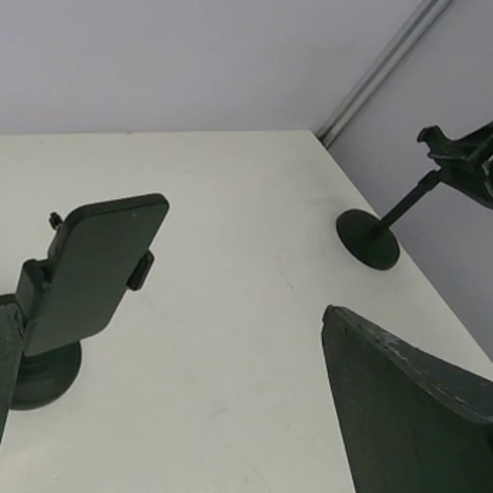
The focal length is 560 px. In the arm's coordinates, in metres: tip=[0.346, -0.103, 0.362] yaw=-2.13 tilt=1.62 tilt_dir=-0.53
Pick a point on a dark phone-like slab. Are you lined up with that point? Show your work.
Dark phone-like slab: pixel (96, 267)
Going straight down, the gripper lands: below the image
Error right in the image ≈ 0.015 m
Error up in the image ≈ 0.142 m
Image right, in the arm's axes = (cos(yaw), sin(yaw)) = (cos(-2.13), sin(-2.13)) = (-0.531, -0.848)
Image up, in the arm's axes = (-sin(yaw), cos(yaw)) = (0.848, -0.531)
Move = error right × image right + error up × image up = 0.015 × (-0.531, -0.848) + 0.142 × (0.848, -0.531) = (0.112, -0.088) m
New position = tip + move = (0.346, -0.103) + (0.112, -0.088) = (0.458, -0.191) m
Length of the move = √(0.112² + (-0.088)²) = 0.142 m
Lined up (within 0.02 m)? 0.142 ≥ 0.02, so no
